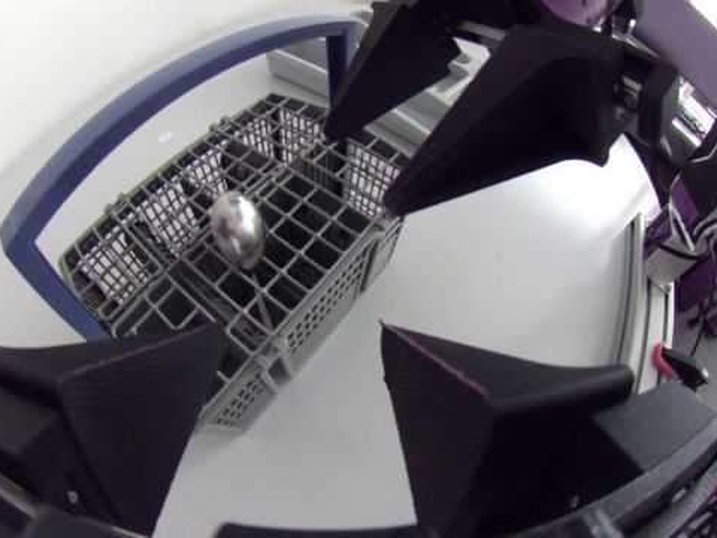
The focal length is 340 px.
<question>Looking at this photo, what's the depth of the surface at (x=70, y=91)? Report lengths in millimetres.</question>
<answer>Approximately 383 millimetres.</answer>
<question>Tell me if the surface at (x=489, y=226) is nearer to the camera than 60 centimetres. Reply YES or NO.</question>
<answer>YES.</answer>
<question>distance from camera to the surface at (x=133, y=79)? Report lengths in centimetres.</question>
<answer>Approximately 46.2 centimetres.</answer>
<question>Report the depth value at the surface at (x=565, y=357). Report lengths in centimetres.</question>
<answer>Approximately 29.1 centimetres.</answer>
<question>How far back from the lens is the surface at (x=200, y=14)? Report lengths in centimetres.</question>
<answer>Approximately 52.0 centimetres.</answer>
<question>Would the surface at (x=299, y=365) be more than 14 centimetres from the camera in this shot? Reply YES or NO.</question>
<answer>YES.</answer>
